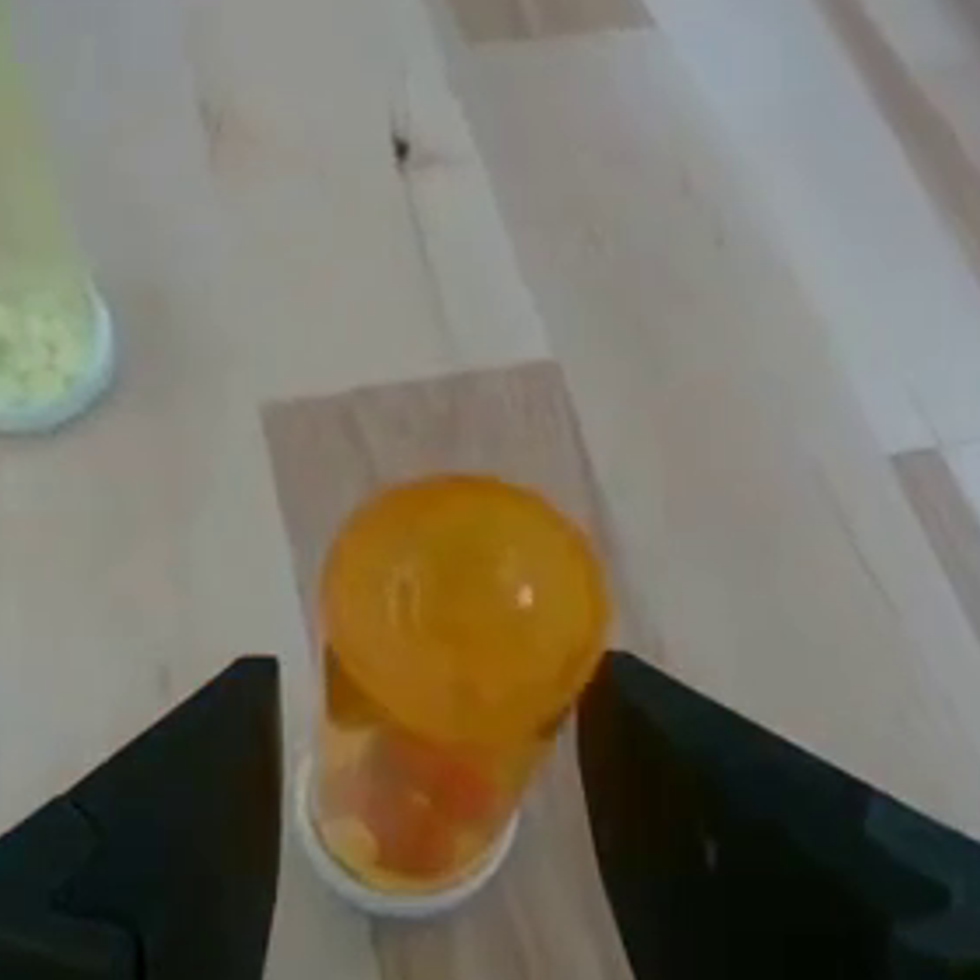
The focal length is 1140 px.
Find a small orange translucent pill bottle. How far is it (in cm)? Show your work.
Position in the image: (460, 589)
Endpoints: (322, 639), (548, 750)
Span in pixels = sqrt((548 - 322)^2 + (750 - 639)^2) = 252 px
Actual span: about 2.0 cm
Depth = focal length * actual span / span in pixels = 1140 * 2.0 / 252 = 9.0 cm
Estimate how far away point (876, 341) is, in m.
0.180
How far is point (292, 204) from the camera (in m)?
0.192
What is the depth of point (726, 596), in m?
0.156
